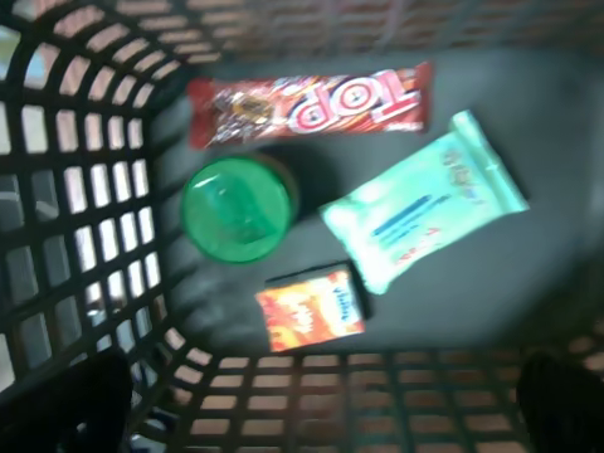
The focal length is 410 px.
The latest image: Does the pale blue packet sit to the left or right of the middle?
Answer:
Right
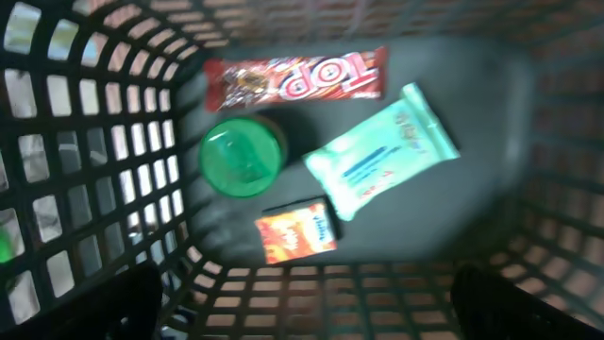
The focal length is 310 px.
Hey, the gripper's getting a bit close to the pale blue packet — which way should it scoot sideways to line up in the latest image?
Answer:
Right
